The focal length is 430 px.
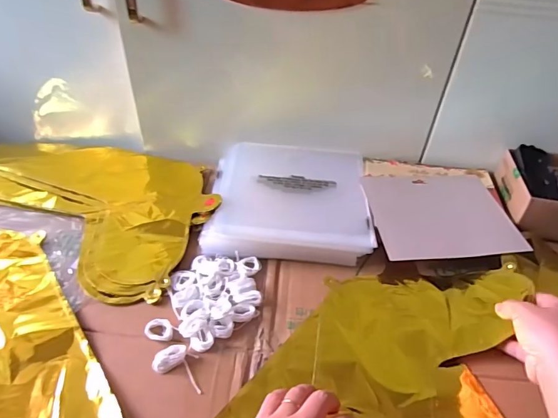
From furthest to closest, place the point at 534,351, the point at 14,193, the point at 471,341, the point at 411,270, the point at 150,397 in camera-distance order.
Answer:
1. the point at 14,193
2. the point at 411,270
3. the point at 471,341
4. the point at 150,397
5. the point at 534,351

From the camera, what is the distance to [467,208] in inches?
25.03

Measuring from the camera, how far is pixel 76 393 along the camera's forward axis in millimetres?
426

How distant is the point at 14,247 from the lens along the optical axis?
58.1 cm

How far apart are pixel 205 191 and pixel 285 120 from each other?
0.634 ft

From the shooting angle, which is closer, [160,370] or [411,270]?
[160,370]

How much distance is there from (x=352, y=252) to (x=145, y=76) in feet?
1.313

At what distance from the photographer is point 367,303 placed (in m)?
0.526

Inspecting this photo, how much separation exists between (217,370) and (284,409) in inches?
3.90

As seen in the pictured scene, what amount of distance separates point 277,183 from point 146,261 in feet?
0.718

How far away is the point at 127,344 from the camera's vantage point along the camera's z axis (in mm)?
474

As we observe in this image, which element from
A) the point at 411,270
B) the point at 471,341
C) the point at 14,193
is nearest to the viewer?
the point at 471,341

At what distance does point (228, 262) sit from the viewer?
0.555 meters

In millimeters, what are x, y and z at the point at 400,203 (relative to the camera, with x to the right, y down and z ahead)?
(178, -8, 632)

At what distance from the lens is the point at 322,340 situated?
48.5 cm

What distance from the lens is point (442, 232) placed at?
23.34 inches

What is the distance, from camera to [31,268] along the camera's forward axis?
0.587m

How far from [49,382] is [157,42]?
45.6cm

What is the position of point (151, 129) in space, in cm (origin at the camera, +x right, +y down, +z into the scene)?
(-20.8, -13.0, 70.1)

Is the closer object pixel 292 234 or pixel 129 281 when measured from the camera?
pixel 129 281

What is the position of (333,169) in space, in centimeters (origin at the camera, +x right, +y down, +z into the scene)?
(8.6, -6.2, 68.0)

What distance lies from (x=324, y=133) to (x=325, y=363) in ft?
1.340
